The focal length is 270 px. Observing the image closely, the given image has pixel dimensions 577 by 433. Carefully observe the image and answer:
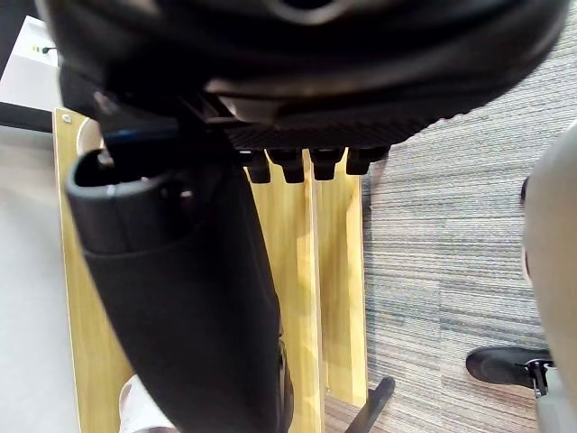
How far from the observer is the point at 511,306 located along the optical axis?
0.494 m

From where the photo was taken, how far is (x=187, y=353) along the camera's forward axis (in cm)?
6.0

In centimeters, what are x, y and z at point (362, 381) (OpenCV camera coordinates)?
(14.6, 35.0, 59.0)

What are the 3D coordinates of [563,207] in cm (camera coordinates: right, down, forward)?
(14.5, -0.6, 14.7)

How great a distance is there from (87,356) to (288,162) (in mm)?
383

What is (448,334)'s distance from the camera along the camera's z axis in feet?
1.824

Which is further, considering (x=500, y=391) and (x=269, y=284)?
(x=500, y=391)

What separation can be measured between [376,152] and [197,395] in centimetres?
10.5

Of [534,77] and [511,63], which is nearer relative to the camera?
[511,63]

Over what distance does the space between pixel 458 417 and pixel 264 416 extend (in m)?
0.673

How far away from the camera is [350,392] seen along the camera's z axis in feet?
1.963

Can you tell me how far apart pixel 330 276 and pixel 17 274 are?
486 mm

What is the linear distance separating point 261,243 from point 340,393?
26.00 inches

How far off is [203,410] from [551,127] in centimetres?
63.9

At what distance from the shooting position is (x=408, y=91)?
0.052 meters

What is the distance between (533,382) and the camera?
0.455m

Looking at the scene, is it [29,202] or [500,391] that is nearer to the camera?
[29,202]

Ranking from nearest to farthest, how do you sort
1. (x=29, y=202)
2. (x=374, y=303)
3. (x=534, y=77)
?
(x=29, y=202) < (x=534, y=77) < (x=374, y=303)

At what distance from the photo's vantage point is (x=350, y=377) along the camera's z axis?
1.958 feet

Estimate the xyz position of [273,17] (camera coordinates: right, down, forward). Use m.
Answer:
(-0.003, -0.029, 0.039)

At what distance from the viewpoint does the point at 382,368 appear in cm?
64.1

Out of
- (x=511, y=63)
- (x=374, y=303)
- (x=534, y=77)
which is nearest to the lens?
(x=511, y=63)

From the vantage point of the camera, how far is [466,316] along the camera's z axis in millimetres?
537
